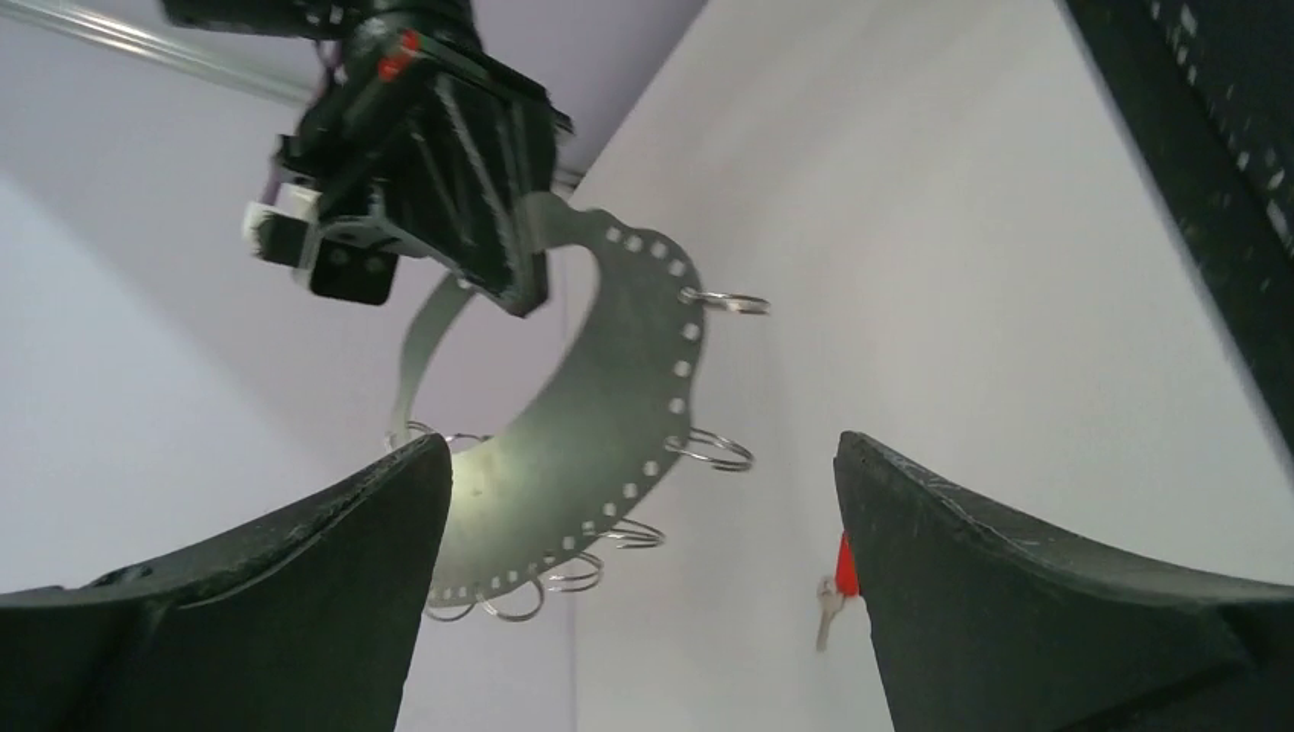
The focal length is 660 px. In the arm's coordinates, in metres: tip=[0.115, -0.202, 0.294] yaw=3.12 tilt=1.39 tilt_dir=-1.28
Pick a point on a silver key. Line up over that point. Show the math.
Silver key: pixel (829, 595)
Spot straight below the gripper: (1200, 514)
Offset right in the picture ≈ -0.229 m
Offset up in the picture ≈ -0.034 m
Picture right, in the arm's axes = (cos(yaw), sin(yaw)) = (cos(3.12), sin(3.12)) = (-1.000, 0.022)
Picture up, in the arm's axes = (-sin(yaw), cos(yaw)) = (-0.022, -1.000)
Move = offset right × picture right + offset up × picture up = -0.229 × (-1.000, 0.022) + (-0.034) × (-0.022, -1.000) = (0.230, 0.029) m
Target = tip + move = (0.115, -0.202) + (0.230, 0.029) = (0.345, -0.173) m
Length of the move = √(0.230² + 0.029²) = 0.232 m
Lined up before moving (within 0.02 m)? 0.232 ≥ 0.02, so no
